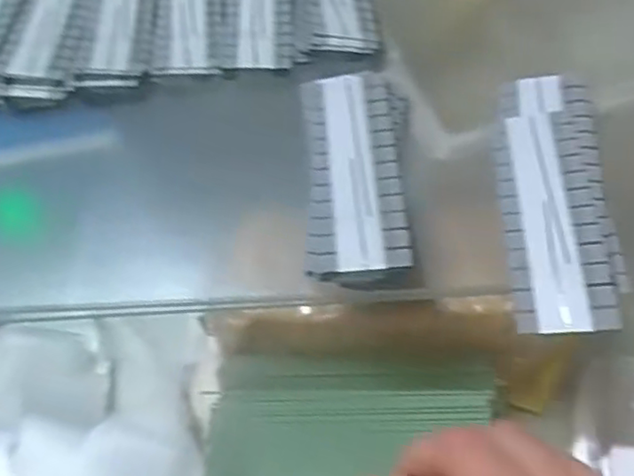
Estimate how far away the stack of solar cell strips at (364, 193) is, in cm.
31.3
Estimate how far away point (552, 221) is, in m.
0.294
